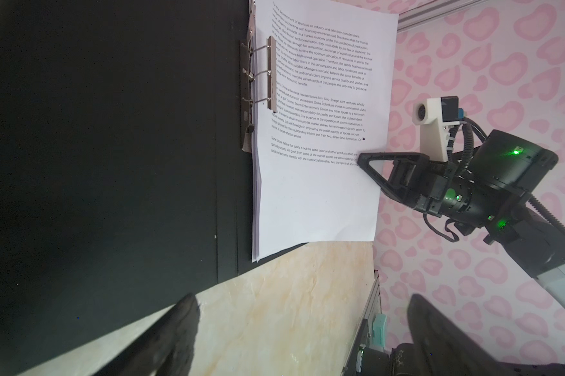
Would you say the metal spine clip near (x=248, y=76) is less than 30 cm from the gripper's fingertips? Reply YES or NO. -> YES.
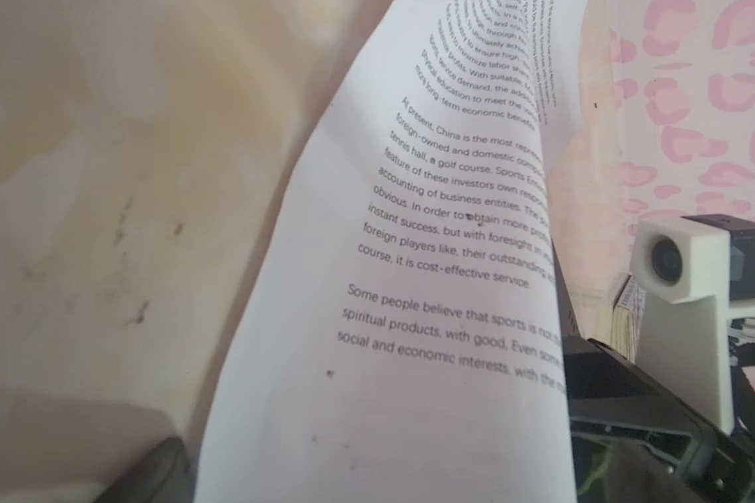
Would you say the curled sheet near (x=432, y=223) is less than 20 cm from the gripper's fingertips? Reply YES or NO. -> YES.
